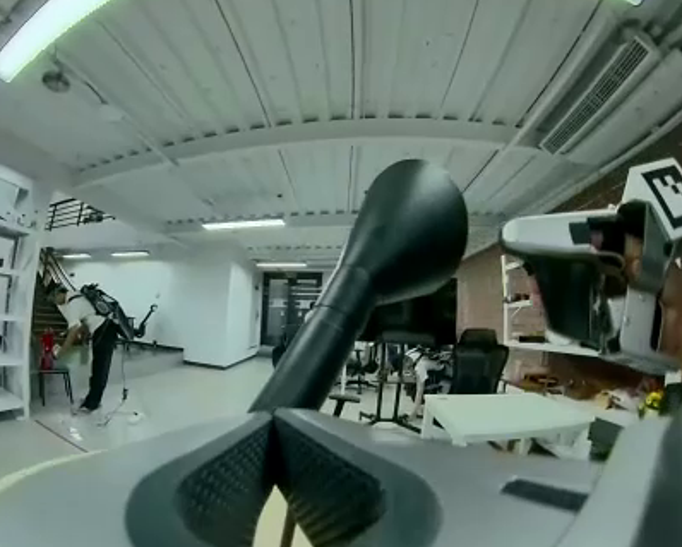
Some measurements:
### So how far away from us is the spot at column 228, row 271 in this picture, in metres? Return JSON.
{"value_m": 4.88}

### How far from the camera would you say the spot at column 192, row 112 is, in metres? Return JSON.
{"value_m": 1.83}

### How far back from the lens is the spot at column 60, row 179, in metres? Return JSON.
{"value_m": 1.91}

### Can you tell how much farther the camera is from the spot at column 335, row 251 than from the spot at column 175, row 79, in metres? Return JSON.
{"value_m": 4.12}

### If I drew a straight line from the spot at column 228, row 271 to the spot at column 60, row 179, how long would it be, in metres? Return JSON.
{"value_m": 3.38}

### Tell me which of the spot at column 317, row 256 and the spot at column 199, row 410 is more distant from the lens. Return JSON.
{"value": "spot at column 317, row 256"}

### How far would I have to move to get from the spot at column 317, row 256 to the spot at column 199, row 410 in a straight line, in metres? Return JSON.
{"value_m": 3.73}

